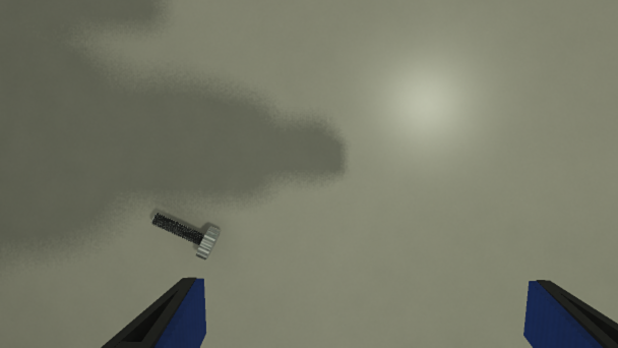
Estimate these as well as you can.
- the spot at x=266, y=140 alignment move from the tool axis (centimetres): 4.3 left and 1.4 up
- tool-frame planar end effector move to the spot at x=98, y=62 (centimetres): 13.7 left and 5.9 up
- depth reading for the bolt seen at x=189, y=234 (centimetres): 27.5
- the bolt seen at x=189, y=234 left/right of gripper: left
